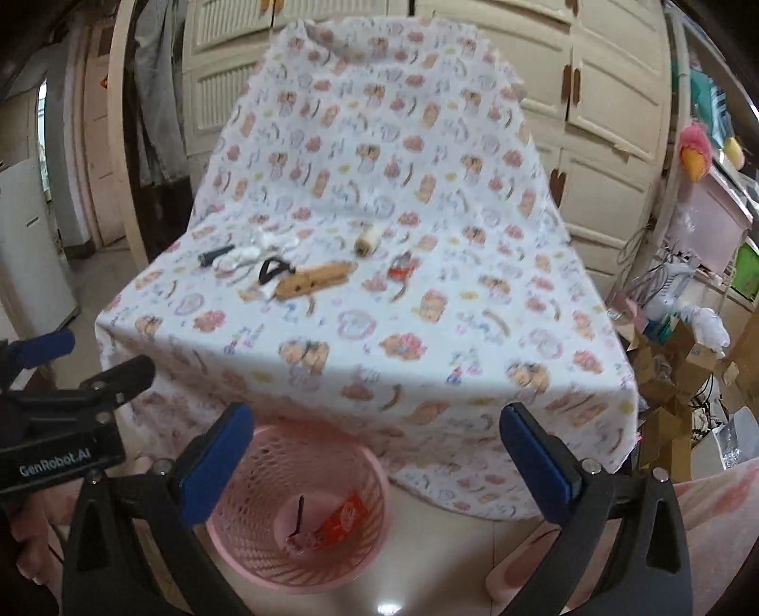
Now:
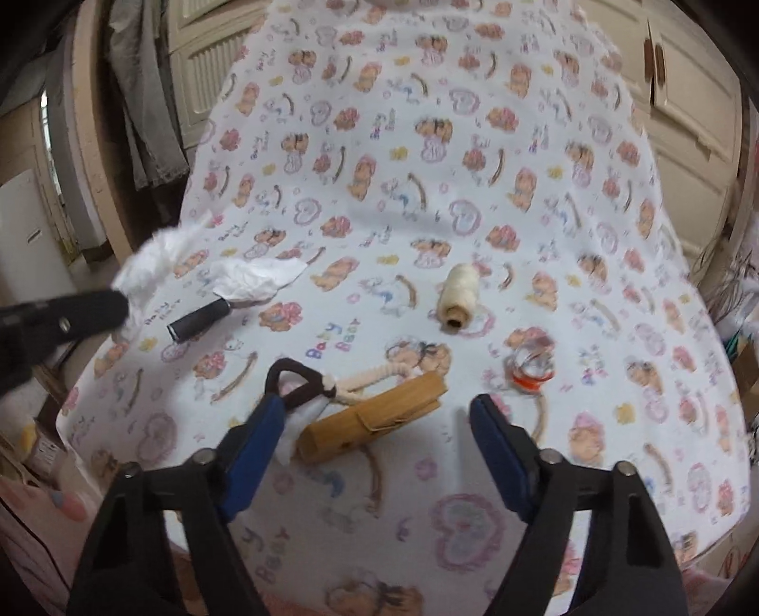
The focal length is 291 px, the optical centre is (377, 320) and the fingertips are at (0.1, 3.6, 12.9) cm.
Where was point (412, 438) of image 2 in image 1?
[332, 291]
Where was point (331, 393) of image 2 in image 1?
[293, 270]
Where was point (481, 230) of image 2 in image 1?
[394, 215]
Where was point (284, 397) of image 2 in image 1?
[270, 271]
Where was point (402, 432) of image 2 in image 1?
[327, 290]
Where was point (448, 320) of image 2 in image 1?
[358, 249]
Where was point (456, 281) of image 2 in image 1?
[366, 233]
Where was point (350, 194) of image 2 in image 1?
[312, 194]
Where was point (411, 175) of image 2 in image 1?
[351, 182]
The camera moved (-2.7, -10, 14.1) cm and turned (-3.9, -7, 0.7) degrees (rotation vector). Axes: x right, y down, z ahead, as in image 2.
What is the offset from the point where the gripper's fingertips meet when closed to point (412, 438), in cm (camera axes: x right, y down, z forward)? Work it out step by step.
In image 1: (332, 291)
Lens distortion: small
With the camera's turn undone = (332, 291) rotated by (3.9, 7, -0.7) degrees = (367, 272)
Parallax in y = 272 − 438 = -166 px
Pixels from centre = 272 − 320 = -48 px
Depth = (focal length × move down − pixels from centre × move ahead) / parallax = (291 × (-10) − (-48) × 14.1) / (-166) = (-2910 − (-676.8)) / (-166) = -2233.2 / (-166) = 13.5 cm
Right of the camera ≈ 1.7 cm
Down from the camera ≈ 5.8 cm
Offset = (right, down, depth) − fingertips = (1.7, 5.8, 13.5) − (0.1, 3.6, 12.9) = (1.6, 2.2, 0.6) cm
Would the fingertips close on that exact spot? no
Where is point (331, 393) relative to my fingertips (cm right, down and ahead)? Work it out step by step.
In image 1: (293, 270)
Lens distortion: small
With the camera's turn undone = (293, 270) rotated by (3.9, 7, -0.7) degrees = (329, 252)
Parallax in y = 252 − 393 = -141 px
Pixels from centre = 252 − 320 = -68 px
Depth = (focal length × move down − pixels from centre × move ahead) / parallax = (291 × (-10) − (-68) × 14.1) / (-141) = (-2910 − (-958.8)) / (-141) = -1951.2 / (-141) = 13.8 cm
Right of the camera ≈ -2.3 cm
Down from the camera ≈ 3.6 cm
Offset = (right, down, depth) − fingertips = (-2.3, 3.6, 13.8) − (0.1, 3.6, 12.9) = (-2.4, 0.0, 0.9) cm
Would the fingertips close on that exact spot? maybe
